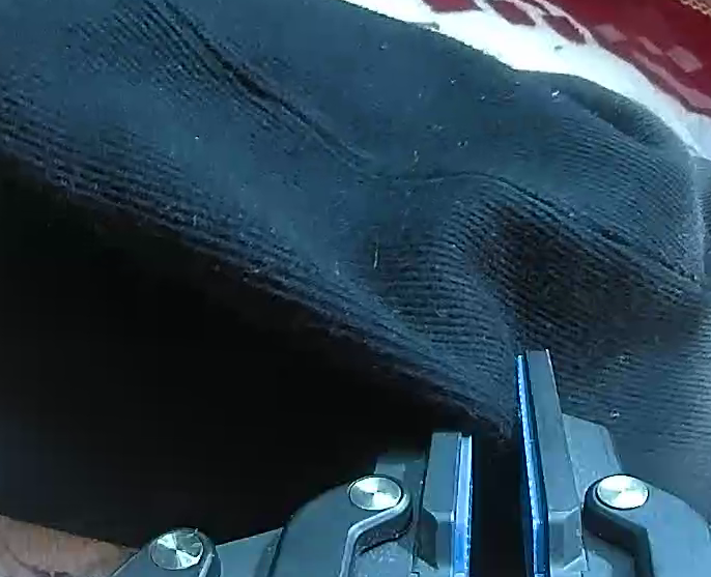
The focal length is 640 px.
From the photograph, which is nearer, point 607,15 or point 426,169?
point 426,169

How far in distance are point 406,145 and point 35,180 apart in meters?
0.069

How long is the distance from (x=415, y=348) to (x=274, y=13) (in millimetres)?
74

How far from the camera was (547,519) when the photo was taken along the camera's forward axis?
0.075 metres

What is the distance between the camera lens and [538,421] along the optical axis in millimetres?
93

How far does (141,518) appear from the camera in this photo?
0.403 feet

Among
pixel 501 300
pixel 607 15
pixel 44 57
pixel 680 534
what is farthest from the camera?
pixel 607 15

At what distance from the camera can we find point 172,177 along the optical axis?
9.4 cm

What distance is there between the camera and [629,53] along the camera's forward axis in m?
0.291

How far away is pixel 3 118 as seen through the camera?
0.090 meters

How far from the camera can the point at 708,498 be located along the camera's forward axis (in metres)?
0.130

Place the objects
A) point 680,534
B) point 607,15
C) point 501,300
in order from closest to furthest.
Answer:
point 680,534
point 501,300
point 607,15

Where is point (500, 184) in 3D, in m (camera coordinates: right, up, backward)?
(0.028, 0.020, -0.119)

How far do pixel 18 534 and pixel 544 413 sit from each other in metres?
0.120

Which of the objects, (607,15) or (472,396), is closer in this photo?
(472,396)

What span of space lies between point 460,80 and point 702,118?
208 millimetres

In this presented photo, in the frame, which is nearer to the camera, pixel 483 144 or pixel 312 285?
pixel 312 285

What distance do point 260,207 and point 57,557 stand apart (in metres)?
0.096

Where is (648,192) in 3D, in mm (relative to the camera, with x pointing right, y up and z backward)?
(68, 22, -137)

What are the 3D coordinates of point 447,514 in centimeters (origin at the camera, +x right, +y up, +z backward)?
(1.1, -2.9, -7.8)

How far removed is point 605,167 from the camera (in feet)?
0.442

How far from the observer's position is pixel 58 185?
9.2 centimetres

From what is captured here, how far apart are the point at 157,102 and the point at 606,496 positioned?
0.300 feet
